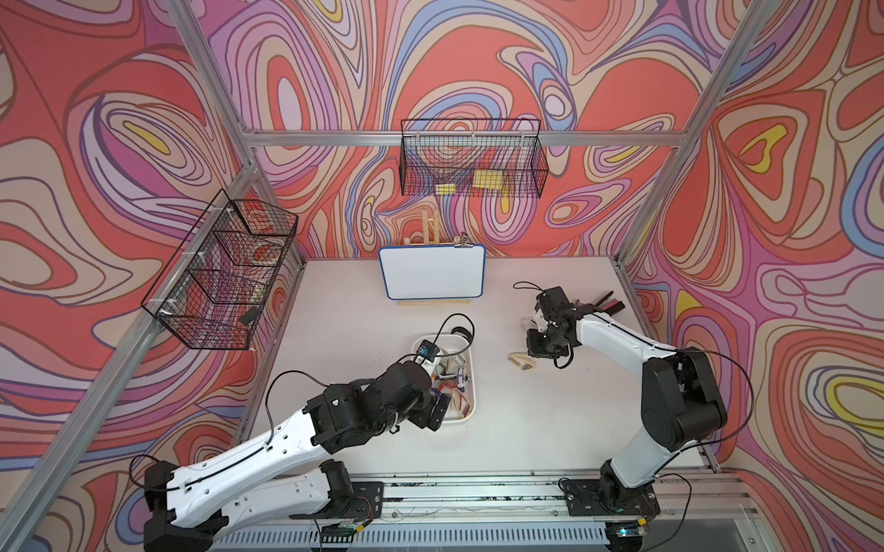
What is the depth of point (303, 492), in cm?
59.2
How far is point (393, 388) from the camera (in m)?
0.490
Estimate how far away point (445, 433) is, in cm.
85.1
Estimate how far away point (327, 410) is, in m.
0.469
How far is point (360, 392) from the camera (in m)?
0.523
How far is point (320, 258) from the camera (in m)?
1.264
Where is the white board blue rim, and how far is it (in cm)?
(420, 271), 98.5 cm
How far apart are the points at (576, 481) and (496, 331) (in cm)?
42.6
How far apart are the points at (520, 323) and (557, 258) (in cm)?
35.5
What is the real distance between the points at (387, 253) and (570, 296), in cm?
61.7
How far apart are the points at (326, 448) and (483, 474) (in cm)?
47.5
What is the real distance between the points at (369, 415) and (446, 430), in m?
0.408
